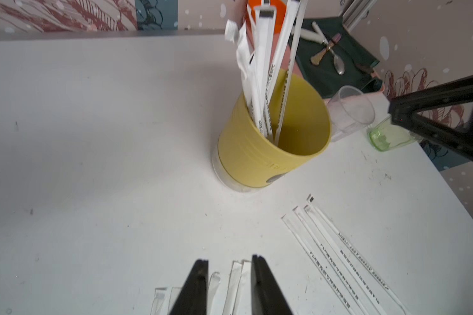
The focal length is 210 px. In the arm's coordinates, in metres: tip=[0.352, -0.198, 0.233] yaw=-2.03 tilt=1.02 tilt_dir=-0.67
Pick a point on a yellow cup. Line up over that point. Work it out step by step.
Yellow cup: at (250, 162)
Going straight down, the gripper lands at: (177, 271)
Offset right in the picture ≈ 0.062 m
Offset up in the picture ≈ 0.105 m
Picture right, in the arm's axes = (cos(yaw), sin(yaw)) = (cos(-2.03), sin(-2.03)) = (-0.443, -0.896)
Picture up, in the arm's axes = (-sin(yaw), cos(yaw)) = (0.896, -0.443)
Move = offset right · picture right + offset up · picture up = 0.062 · (-0.443, -0.896) + 0.105 · (0.896, -0.443) = (0.067, -0.102) m
Target = tip + move = (0.352, -0.198) + (0.067, -0.102) = (0.419, -0.300) m
Length of the move = √(0.067² + (-0.102)²) = 0.122 m
Lined up to begin with (within 0.02 m)? 0.122 ≥ 0.02, so no
